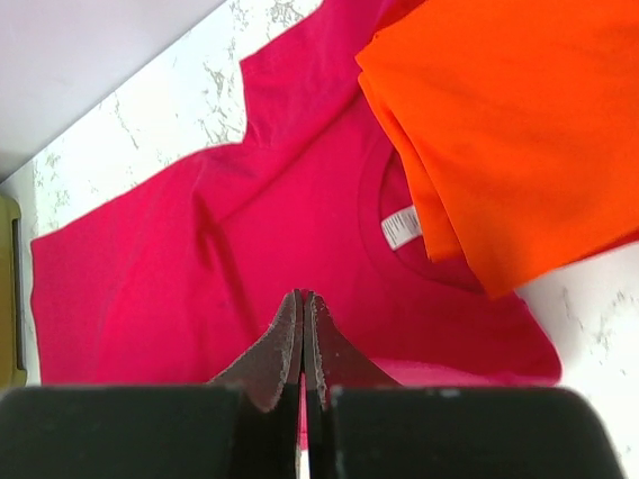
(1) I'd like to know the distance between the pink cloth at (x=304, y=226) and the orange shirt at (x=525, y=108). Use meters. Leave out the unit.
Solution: 0.211
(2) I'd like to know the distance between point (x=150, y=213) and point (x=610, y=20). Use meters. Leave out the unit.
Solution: 0.462
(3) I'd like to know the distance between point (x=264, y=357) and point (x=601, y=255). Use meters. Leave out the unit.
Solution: 0.280
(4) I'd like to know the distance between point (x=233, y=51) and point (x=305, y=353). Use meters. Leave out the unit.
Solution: 0.453
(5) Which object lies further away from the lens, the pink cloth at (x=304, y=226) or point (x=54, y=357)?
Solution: point (x=54, y=357)
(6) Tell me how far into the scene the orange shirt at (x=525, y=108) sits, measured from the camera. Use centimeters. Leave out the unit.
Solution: 25.4
